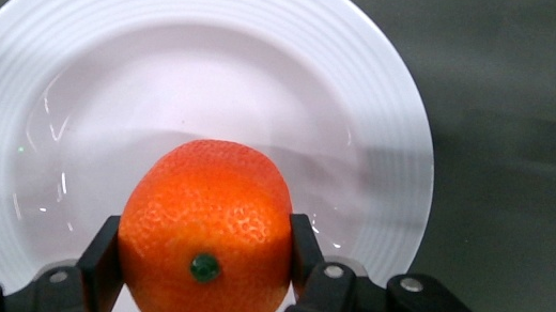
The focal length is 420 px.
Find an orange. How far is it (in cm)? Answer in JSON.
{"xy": [207, 235], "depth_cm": 12.7}
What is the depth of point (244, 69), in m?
0.19
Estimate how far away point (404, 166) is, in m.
0.18
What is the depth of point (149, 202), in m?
0.14
